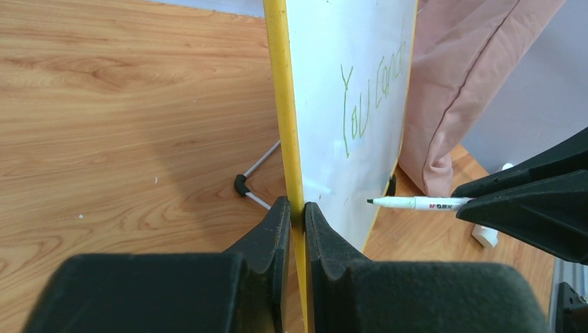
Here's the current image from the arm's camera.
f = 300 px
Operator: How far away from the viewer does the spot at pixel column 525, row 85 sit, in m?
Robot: 0.642
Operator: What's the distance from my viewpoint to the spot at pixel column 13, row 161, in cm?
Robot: 22.1
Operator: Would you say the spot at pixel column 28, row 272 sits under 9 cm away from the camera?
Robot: No
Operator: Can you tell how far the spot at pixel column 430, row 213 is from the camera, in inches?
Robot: 18.2
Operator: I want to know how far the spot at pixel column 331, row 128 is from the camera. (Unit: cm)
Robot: 15.8
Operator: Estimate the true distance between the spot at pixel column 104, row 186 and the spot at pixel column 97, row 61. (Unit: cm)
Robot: 16.1
